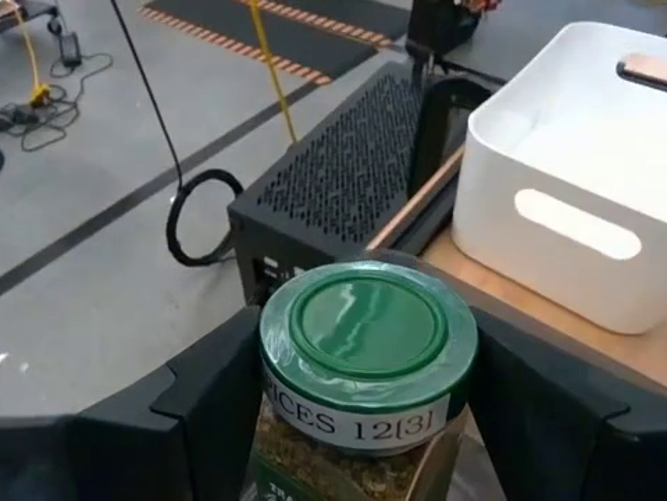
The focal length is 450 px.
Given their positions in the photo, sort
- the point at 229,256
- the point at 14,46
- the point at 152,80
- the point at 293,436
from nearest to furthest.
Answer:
the point at 293,436 < the point at 229,256 < the point at 152,80 < the point at 14,46

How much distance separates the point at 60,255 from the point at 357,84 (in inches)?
56.15

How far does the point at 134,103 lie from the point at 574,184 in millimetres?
2097

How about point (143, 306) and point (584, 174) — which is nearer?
point (584, 174)

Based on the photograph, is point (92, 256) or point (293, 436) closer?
point (293, 436)

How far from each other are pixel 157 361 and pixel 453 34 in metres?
2.066

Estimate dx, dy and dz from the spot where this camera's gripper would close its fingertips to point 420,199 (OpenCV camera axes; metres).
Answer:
(0.048, -0.052, 0.176)

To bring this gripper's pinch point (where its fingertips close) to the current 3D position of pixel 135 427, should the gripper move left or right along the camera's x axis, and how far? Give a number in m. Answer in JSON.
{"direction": "left", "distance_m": 0.028}

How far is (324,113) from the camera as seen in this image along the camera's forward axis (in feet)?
6.240

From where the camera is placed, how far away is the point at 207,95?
1.986 metres

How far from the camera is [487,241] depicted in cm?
25.4

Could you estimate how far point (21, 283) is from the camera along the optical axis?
1.285 metres

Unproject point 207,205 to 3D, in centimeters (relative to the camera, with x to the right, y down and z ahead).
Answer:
(-41.5, -14.9, 147.1)

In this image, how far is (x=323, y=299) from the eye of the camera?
9.3 cm

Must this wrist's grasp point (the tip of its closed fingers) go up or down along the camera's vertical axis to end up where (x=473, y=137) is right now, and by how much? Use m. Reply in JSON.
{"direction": "up", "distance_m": 0.075}

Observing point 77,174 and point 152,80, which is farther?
point 152,80

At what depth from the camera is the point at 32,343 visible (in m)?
1.156

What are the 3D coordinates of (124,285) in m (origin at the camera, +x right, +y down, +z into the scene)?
(-0.610, 0.103, 1.284)

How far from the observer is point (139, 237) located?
4.634 feet

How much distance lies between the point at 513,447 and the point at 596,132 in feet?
1.128

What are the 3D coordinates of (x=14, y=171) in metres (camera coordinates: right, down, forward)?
(-1.188, -0.292, 1.619)

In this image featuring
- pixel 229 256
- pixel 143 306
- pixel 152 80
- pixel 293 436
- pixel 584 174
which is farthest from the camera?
pixel 152 80

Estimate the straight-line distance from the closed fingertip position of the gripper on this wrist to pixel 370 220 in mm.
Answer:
582

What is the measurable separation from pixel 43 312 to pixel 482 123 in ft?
4.414

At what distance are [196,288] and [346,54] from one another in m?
1.546

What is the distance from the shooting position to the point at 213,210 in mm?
1458

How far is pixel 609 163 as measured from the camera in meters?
0.342
